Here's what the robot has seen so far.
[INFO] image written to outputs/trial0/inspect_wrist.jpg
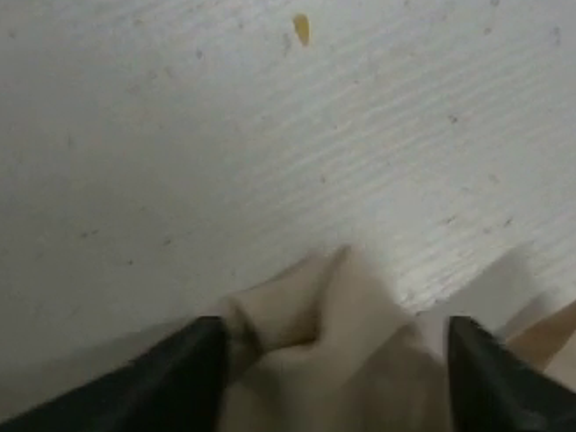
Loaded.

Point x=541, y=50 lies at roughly 161 mm from the camera.
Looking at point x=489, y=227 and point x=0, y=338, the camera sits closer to point x=0, y=338.
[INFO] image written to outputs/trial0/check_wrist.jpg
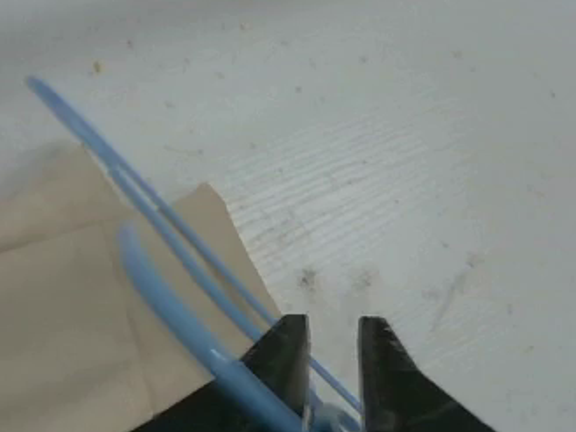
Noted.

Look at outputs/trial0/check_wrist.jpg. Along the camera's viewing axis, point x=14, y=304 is 293 mm out.
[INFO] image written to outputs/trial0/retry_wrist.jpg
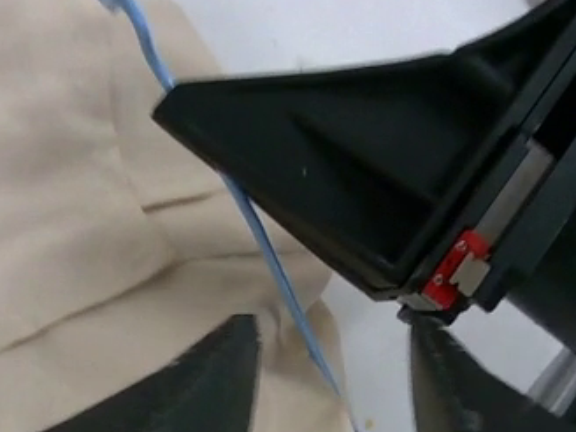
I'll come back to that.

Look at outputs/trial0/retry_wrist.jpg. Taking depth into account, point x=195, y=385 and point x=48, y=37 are 201 mm apart.
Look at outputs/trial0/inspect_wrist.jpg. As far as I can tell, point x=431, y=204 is 162 mm from the camera.
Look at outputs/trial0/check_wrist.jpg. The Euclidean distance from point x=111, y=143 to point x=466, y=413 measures 313 mm.
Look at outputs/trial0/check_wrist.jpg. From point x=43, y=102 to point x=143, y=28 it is 67 mm.
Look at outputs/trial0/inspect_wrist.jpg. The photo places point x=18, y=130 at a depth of 139 mm.
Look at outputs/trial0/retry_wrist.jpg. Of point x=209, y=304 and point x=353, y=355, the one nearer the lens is point x=209, y=304.
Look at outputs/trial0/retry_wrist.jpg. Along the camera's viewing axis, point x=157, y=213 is 260 mm out.
